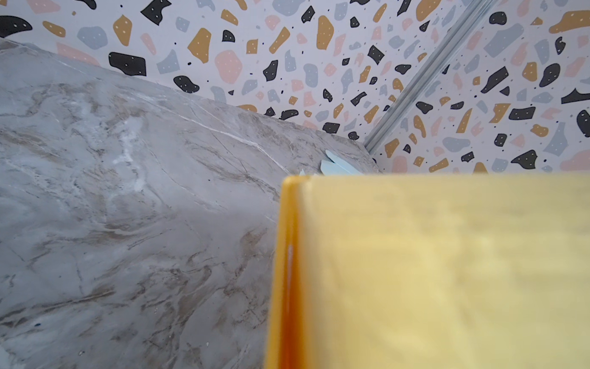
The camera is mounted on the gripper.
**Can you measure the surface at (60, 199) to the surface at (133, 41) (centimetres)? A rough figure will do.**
31 cm.

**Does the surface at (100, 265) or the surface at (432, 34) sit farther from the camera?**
The surface at (432, 34).

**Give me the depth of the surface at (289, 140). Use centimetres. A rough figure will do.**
65 cm.

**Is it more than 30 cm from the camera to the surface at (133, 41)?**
Yes.

